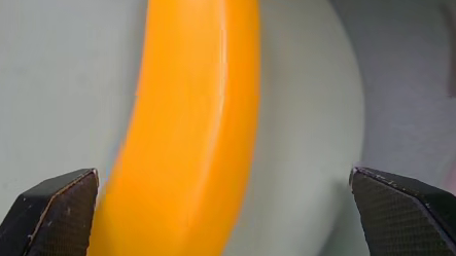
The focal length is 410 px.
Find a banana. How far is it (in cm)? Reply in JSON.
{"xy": [169, 207], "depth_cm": 9.1}
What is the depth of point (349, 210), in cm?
10.7
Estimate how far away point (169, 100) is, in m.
0.097
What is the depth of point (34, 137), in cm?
13.0
